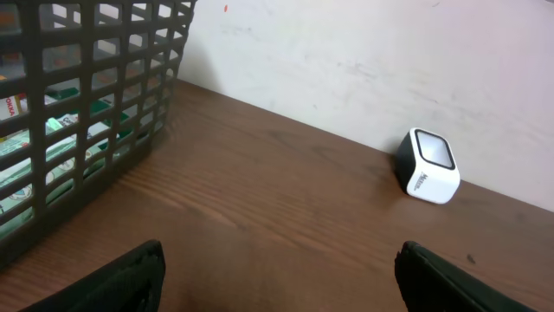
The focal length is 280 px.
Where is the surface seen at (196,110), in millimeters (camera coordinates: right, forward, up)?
(-153, 517, 84)

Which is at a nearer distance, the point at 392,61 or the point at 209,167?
the point at 209,167

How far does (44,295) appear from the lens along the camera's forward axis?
0.207 m

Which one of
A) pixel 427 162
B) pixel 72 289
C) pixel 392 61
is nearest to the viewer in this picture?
pixel 72 289

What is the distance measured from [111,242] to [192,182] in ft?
0.392

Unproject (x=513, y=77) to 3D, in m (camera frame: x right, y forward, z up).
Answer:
(0.438, 0.519, 0.147)

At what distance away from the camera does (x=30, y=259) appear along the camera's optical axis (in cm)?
22.4

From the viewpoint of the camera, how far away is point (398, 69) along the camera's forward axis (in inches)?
21.27

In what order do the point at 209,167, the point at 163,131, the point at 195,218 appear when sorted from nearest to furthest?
1. the point at 195,218
2. the point at 209,167
3. the point at 163,131

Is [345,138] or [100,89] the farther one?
[345,138]

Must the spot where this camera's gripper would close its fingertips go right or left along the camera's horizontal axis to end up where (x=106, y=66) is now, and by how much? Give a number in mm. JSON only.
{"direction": "left", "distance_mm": 127}

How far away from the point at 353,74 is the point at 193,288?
472 mm

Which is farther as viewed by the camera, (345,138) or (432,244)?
(345,138)

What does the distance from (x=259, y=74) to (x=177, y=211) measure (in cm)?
36.3

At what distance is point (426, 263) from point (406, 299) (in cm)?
2.0

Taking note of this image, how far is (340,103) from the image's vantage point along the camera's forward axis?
58.9cm

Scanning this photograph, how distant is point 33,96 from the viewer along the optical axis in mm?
159

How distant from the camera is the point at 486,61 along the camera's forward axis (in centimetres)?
51.2

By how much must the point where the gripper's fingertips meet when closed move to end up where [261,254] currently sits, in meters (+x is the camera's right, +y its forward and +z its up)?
(-0.017, 0.203, -0.070)

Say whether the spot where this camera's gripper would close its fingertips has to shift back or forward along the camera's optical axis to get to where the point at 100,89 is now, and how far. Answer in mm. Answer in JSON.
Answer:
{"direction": "forward", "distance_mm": 118}

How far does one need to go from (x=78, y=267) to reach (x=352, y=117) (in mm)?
522

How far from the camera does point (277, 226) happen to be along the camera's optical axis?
0.339 meters

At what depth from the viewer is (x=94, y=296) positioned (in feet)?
0.206

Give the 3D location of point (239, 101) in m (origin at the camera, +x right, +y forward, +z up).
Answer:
(-0.086, 0.609, 0.118)

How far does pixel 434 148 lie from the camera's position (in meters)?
0.516

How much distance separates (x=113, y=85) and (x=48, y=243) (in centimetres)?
14.7

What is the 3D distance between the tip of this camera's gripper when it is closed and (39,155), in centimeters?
18.6
